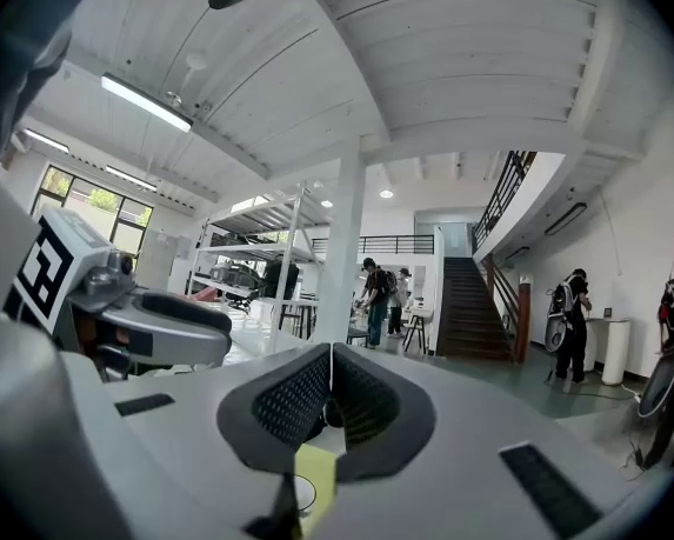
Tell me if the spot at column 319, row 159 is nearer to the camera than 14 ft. Yes
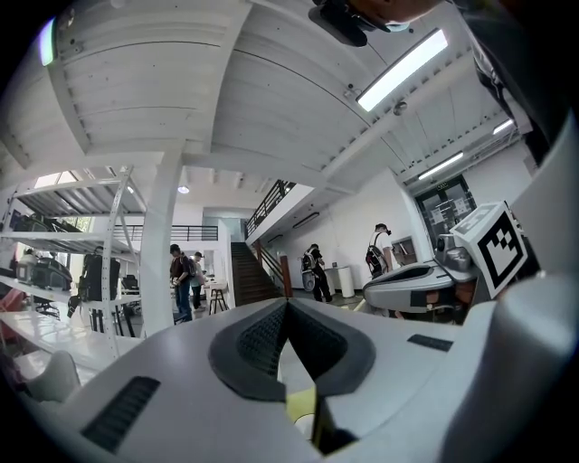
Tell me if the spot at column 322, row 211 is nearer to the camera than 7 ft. No
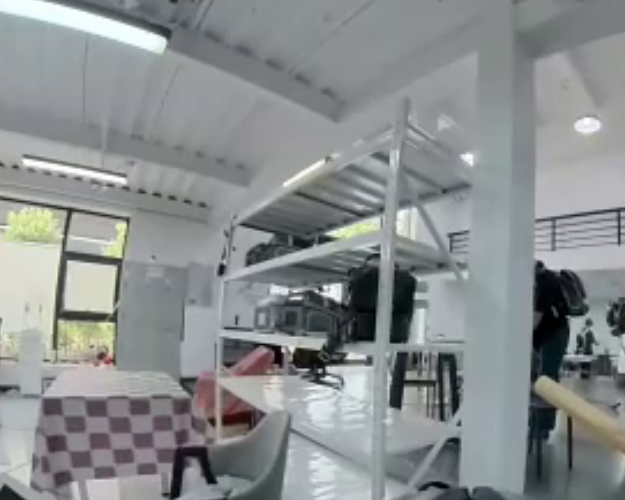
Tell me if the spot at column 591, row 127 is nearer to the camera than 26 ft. Yes
